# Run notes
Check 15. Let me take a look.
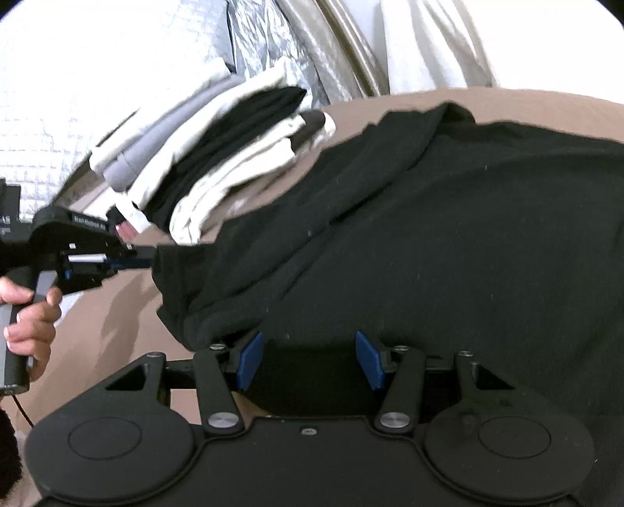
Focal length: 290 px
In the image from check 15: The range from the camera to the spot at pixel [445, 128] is 28.9 cm.
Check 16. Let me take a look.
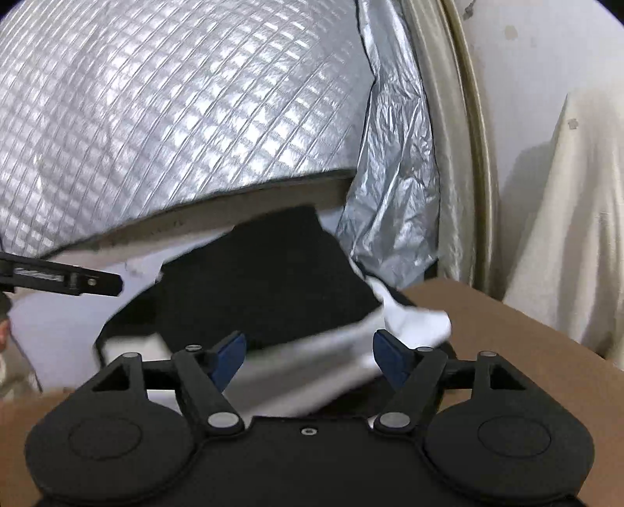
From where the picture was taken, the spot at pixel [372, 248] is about 95.0 cm away.
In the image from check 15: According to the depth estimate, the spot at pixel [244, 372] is 9.4 cm from the camera.
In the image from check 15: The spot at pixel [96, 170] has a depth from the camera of 33.5 cm.
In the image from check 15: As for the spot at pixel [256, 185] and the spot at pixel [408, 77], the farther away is the spot at pixel [408, 77].
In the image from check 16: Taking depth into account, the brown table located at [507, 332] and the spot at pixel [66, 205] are 118.8 cm apart.
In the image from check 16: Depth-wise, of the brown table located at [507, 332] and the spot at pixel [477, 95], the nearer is the brown table located at [507, 332].
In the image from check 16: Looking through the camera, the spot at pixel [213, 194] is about 68.2 cm away.
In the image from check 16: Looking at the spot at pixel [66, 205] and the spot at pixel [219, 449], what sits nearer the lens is the spot at pixel [219, 449].
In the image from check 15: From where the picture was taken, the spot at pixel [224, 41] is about 80.0 cm away.
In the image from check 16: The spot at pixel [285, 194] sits 92.2 cm from the camera.
